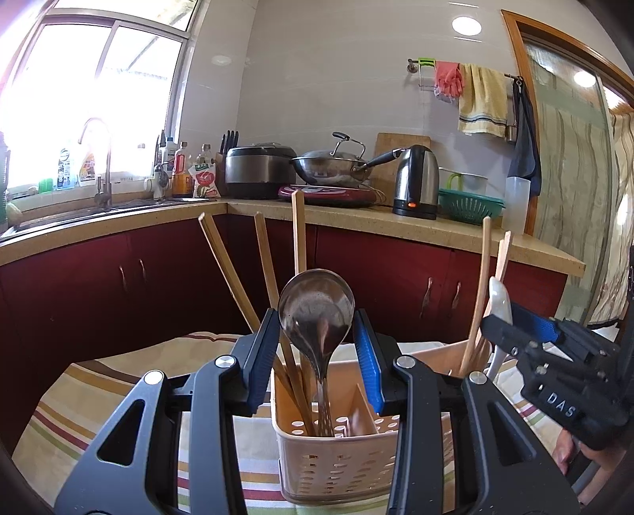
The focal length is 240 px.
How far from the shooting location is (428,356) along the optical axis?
166mm

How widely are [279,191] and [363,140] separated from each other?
0.543 m

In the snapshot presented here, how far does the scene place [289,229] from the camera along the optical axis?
0.714m

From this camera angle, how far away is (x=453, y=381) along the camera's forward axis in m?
0.068

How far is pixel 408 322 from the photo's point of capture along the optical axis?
1.957 ft

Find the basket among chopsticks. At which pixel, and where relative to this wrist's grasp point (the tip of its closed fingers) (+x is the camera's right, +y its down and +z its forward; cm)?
(298,234), offset (-1.0, -4.6, -0.1)

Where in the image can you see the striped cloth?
(99, 380)

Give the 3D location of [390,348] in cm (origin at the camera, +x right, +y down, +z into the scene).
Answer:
(2.9, 3.6, 8.7)

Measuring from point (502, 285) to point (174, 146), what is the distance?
1.336m

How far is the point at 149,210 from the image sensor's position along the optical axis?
1.851ft

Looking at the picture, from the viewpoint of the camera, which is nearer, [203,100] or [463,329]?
[463,329]

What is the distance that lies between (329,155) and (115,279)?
0.762 metres

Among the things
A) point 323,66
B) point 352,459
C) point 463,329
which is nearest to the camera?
point 352,459

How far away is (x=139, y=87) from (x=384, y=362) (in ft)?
5.114

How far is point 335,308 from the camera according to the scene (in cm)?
11.1

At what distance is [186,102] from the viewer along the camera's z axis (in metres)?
1.037

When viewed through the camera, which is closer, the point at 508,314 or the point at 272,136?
the point at 508,314

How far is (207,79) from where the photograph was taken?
1097 millimetres

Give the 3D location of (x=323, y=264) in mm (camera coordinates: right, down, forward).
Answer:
(19, 24, 681)

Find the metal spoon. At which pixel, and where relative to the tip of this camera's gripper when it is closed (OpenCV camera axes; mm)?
[316, 305], offset (0, -12, -20)
